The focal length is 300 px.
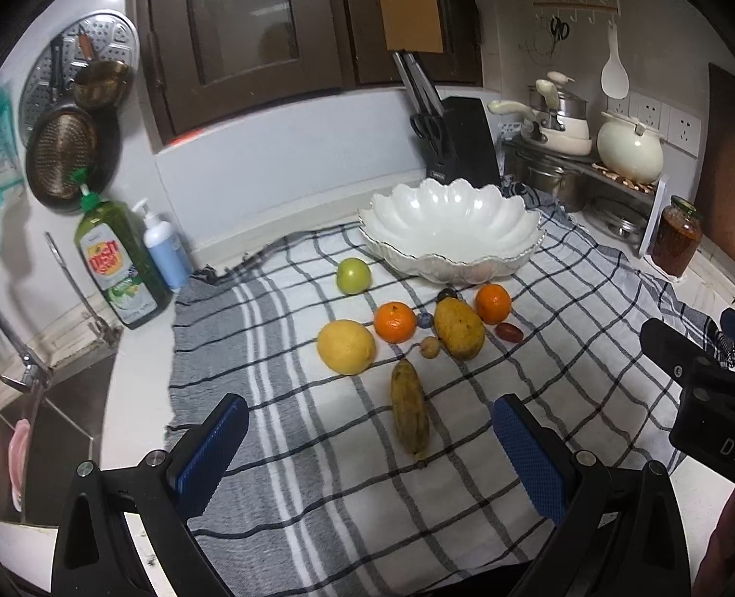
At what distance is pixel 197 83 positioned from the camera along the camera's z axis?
14.69 inches

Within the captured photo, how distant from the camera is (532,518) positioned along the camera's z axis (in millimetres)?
164

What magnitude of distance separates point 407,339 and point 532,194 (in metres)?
0.469

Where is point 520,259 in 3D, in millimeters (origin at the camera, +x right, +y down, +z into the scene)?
(189, -49, 330)

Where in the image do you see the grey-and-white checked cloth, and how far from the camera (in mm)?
[470, 490], 196 mm

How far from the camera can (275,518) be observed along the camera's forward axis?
19.3 cm

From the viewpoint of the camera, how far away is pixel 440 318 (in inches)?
12.34

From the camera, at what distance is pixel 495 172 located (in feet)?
1.822

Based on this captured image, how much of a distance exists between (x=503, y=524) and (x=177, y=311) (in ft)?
1.709

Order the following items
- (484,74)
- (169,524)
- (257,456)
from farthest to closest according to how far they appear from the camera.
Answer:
(484,74) > (257,456) > (169,524)

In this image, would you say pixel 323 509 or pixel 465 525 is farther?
pixel 323 509

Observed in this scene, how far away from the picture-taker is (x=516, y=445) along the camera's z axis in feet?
0.269

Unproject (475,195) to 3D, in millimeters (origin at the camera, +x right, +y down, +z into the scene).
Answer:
(201, -195, 508)

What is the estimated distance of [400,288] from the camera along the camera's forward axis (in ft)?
1.331

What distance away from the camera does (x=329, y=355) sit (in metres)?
0.283

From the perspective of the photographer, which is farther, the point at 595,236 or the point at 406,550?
the point at 595,236

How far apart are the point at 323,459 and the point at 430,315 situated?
19.7cm

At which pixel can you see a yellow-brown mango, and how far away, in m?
(459, 327), 0.296 m

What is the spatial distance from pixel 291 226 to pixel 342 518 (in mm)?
507
